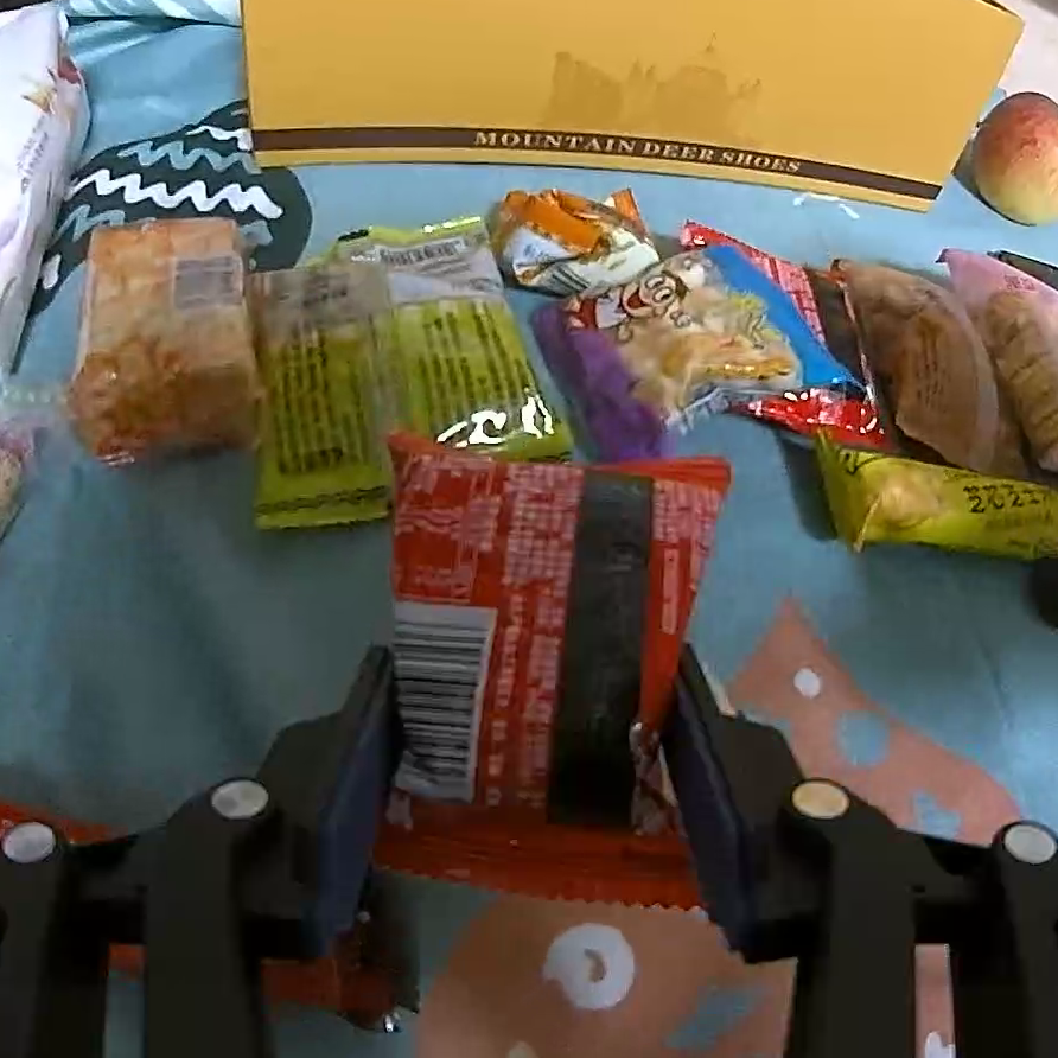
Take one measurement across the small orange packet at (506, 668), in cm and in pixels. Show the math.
Actual size ≈ 4.2 cm
Edge pixels: (395, 660), (673, 681)
Size in pixels = √((673 - 395)² + (681 - 660)²) = 279 px
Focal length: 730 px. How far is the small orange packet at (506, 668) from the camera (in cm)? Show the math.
Depth = focal length · actual size / size in pixels = 730 · 4.2 / 279 = 11.0 cm
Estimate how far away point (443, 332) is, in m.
0.191
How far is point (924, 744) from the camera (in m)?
0.154
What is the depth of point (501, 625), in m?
0.107
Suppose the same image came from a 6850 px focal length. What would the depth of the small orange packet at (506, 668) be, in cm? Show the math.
Depth = focal length · actual size / size in pixels = 6850 · 4.2 / 279 = 103.1 cm
